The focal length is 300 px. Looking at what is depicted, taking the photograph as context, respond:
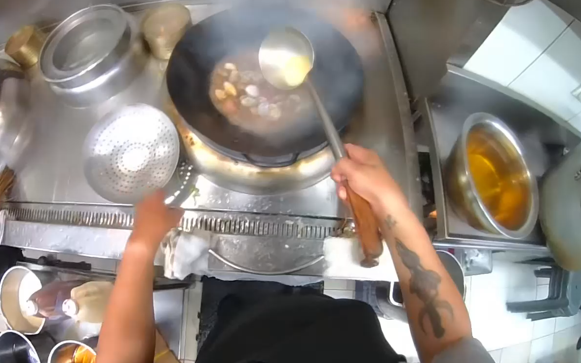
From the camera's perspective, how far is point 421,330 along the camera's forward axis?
1.158 ft

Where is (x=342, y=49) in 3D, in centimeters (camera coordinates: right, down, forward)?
(14.6, -34.0, 71.6)

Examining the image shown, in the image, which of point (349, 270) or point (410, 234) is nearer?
point (410, 234)

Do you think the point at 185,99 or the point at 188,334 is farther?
the point at 188,334

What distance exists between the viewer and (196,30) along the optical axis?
0.663 metres

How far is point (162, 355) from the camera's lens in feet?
2.546

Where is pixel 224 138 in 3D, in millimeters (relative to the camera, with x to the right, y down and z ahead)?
(-145, -99, 662)

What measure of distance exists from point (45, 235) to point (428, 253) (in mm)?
866

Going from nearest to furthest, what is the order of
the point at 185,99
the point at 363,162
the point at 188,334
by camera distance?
the point at 363,162, the point at 185,99, the point at 188,334

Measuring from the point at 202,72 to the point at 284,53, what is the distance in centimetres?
20.6

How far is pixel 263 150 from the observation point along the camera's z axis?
0.662 metres

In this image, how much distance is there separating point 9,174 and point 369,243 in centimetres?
105.0

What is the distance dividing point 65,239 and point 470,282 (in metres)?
1.649

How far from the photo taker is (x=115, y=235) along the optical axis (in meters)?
0.641

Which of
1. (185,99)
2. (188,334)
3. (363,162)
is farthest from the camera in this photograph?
(188,334)

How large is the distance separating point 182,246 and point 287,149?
1.030ft

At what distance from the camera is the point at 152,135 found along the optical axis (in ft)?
2.351

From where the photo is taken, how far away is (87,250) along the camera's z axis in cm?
60.6

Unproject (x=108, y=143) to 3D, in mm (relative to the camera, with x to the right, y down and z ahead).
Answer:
(-470, -118, 681)

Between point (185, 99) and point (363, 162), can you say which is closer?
point (363, 162)

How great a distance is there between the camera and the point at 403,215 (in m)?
0.375

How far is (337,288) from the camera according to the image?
141.5 cm

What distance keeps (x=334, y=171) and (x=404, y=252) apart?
0.497 ft
